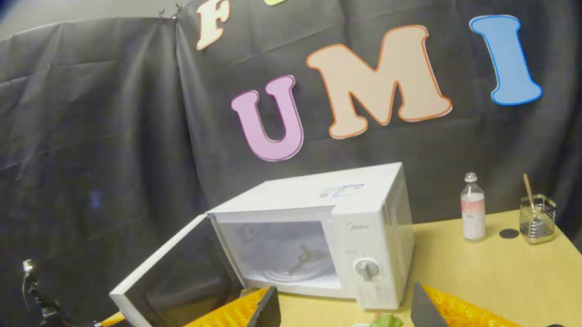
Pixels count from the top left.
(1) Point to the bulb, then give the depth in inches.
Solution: Not visible
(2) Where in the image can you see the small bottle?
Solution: (472, 208)
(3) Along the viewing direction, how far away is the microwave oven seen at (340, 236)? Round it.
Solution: 16 inches
